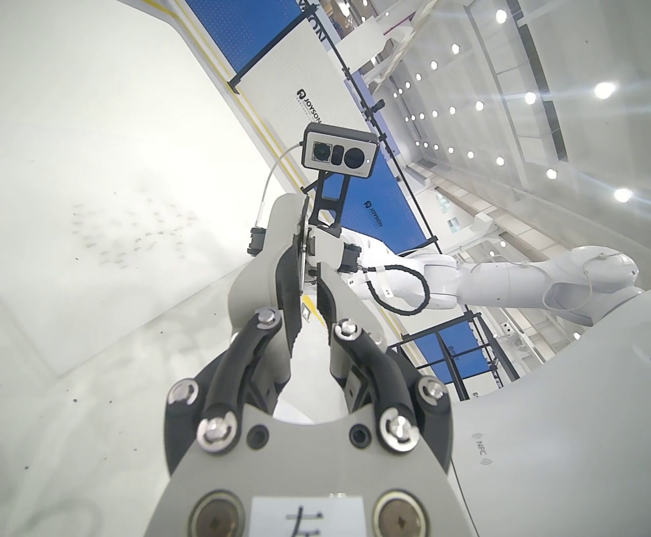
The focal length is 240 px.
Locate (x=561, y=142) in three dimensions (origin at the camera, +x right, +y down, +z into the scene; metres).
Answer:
(4.754, -2.459, 4.317)

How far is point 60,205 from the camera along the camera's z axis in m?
0.18

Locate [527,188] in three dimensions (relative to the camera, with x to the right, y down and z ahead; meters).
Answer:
(4.876, -1.860, 5.364)

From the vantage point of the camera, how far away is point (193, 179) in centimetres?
35.0

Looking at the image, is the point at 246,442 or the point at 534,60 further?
the point at 534,60

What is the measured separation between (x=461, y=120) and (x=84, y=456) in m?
7.92

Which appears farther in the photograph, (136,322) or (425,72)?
(425,72)

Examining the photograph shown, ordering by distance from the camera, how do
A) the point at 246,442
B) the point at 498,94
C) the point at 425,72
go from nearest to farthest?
the point at 246,442 < the point at 498,94 < the point at 425,72

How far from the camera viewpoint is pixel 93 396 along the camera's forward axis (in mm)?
160

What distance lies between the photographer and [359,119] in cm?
267.1

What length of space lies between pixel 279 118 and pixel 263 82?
380 mm

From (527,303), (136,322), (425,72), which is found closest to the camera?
(136,322)

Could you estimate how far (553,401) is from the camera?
0.29m

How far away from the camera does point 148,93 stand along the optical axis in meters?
0.34

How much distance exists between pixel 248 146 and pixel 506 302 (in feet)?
2.09

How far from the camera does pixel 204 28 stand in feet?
7.67

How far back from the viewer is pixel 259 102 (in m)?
2.69

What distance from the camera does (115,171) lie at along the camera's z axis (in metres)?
0.24

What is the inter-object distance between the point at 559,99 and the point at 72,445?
6.63 m

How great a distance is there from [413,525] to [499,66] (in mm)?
7018

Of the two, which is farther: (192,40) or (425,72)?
(425,72)

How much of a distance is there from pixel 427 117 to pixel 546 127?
3.04m

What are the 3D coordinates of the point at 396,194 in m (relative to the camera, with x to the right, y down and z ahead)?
(1.010, -0.937, 3.026)
